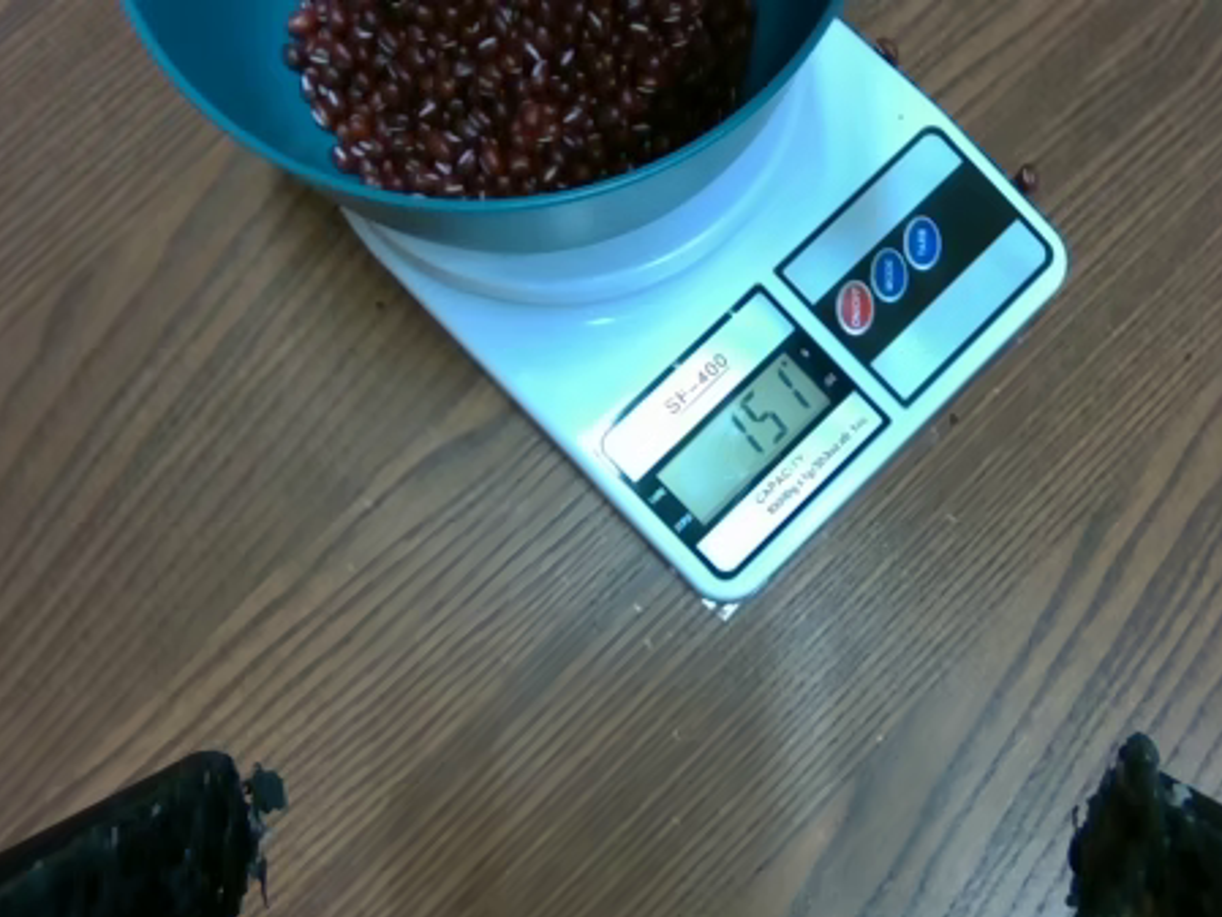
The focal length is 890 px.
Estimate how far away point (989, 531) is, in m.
0.267
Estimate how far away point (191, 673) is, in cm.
26.1
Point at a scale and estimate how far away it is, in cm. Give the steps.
Location: (730, 352)
Opposite edges: (534, 421), (898, 73)
Size in pixels = √((898 − 534)² + (421 − 73)²) = 504 px
Physical size ≈ 15.2 cm
Depth = focal length × physical size / size in pixels = 890 × 15.2 / 504 = 26.8 cm
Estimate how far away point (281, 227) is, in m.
0.282
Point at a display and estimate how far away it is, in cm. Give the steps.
Location: (755, 425)
Opposite edges: (678, 499), (809, 377)
Size in pixels = √((809 − 678)² + (499 − 377)²) = 179 px
Physical size ≈ 5.2 cm
Depth = focal length × physical size / size in pixels = 890 × 5.2 / 179 = 25.9 cm
